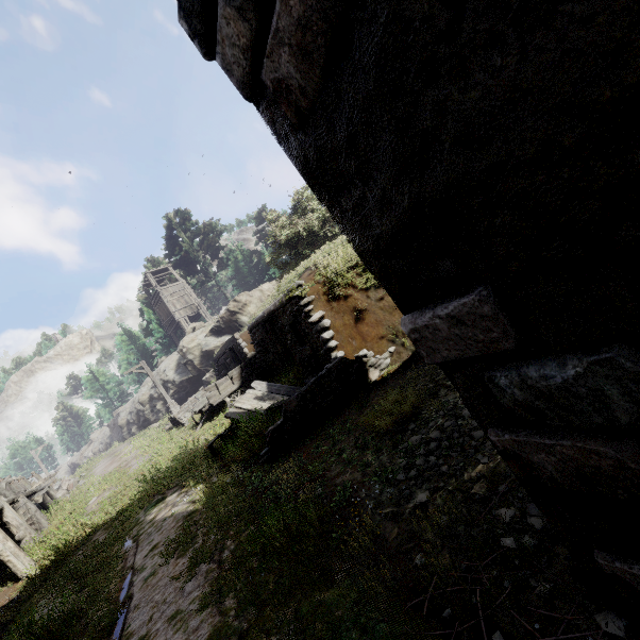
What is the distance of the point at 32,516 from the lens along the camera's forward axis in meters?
12.7

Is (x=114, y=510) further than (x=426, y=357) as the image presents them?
Yes

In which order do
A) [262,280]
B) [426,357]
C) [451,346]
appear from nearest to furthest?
[451,346] < [426,357] < [262,280]

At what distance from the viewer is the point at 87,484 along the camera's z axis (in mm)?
17275

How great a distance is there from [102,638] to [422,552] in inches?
185

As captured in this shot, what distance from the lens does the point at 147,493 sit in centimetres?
938

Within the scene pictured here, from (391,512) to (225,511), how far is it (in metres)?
3.54

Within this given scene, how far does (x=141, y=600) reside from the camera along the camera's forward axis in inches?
195

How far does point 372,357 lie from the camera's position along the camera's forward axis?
8.23 m

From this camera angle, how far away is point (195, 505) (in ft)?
23.1

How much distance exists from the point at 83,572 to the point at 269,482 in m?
4.44

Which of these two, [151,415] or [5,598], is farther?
[151,415]

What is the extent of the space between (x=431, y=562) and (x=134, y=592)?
16.2 feet

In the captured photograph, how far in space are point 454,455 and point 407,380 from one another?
272cm

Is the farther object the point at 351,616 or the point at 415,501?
the point at 415,501

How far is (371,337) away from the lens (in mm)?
8491

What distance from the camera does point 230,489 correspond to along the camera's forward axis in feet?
21.7

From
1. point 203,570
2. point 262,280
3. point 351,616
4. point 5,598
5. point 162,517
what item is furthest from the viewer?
point 262,280

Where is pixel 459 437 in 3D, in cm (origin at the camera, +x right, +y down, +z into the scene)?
(181, 152, 438)

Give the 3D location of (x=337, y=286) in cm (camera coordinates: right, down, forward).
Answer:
(47, -88, 895)

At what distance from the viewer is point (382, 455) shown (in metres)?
5.03

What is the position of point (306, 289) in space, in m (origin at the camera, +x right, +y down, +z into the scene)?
(-0.32, -0.74, 8.35)

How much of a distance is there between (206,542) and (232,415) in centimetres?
481
